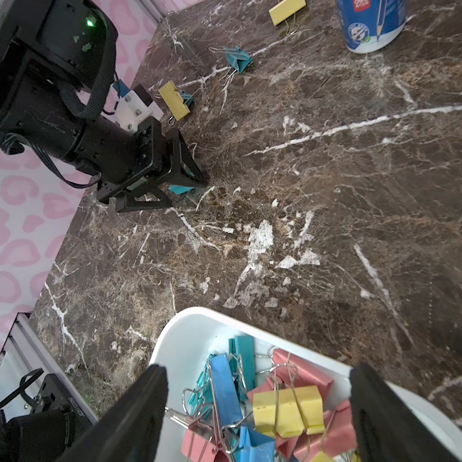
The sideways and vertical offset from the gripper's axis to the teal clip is 2.7 cm to the left and 13.5 cm up.
